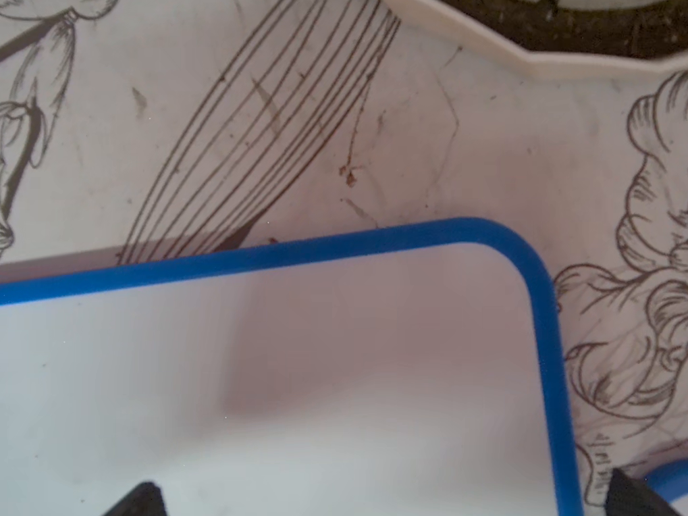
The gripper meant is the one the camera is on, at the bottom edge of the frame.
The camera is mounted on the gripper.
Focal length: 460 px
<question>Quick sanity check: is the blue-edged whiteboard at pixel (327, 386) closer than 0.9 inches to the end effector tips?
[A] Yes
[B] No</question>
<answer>[B] No</answer>
